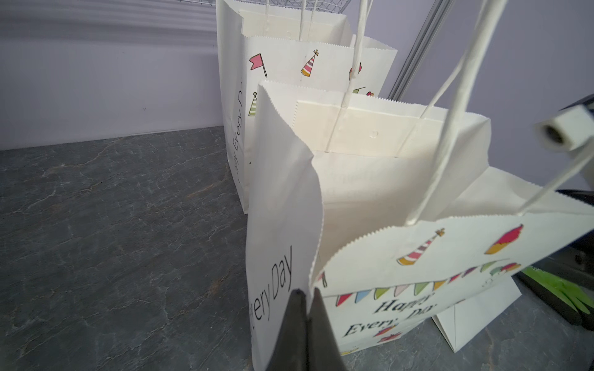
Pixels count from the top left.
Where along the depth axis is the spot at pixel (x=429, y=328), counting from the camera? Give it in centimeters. 32.4
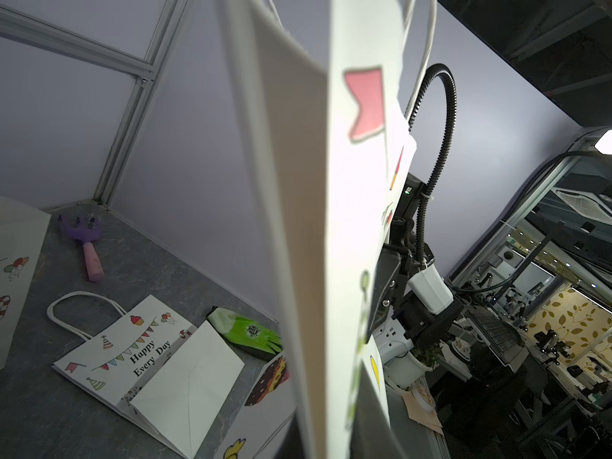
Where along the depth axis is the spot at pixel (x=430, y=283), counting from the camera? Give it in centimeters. 42.7
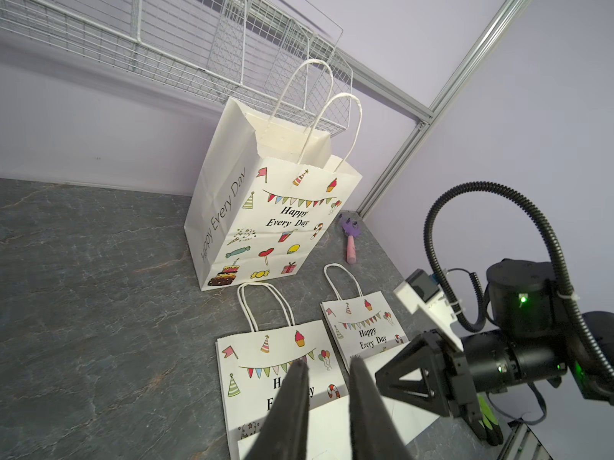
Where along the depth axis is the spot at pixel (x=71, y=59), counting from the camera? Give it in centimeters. 40.7
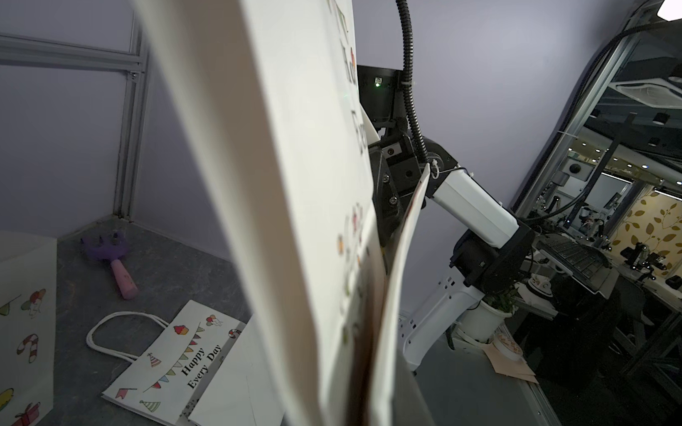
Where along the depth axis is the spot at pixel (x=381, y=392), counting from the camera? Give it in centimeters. 6.5
